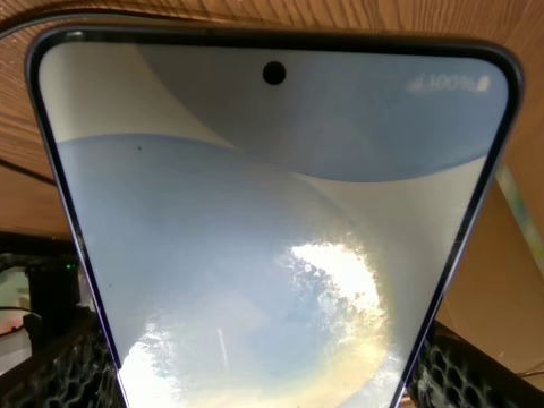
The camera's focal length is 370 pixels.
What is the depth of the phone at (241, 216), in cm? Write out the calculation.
Real size ≈ 7.6 cm
Edge pixels: (68, 215), (472, 219)
Size in pixels = √((472 - 68)² + (219 - 215)²) = 404 px
Depth = focal length · real size / size in pixels = 370 · 7.6 / 404 = 7.0 cm
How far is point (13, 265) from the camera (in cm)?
46.9
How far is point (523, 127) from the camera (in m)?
0.607
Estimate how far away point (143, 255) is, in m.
0.074
